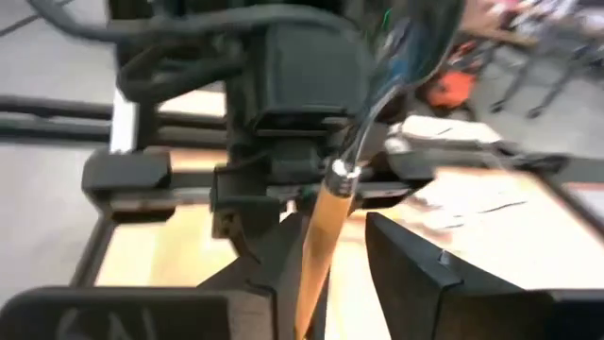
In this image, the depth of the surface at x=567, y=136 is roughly 3.005 meters.
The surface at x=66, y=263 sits 0.286 meters from the camera.
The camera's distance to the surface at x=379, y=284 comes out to 0.090 meters.
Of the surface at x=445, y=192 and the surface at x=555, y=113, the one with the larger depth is the surface at x=555, y=113.
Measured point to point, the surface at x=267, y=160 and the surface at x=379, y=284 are 0.082 meters apart.
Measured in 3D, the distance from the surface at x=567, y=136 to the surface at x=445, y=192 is 3.477 meters.
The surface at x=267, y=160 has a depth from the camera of 0.150 meters.
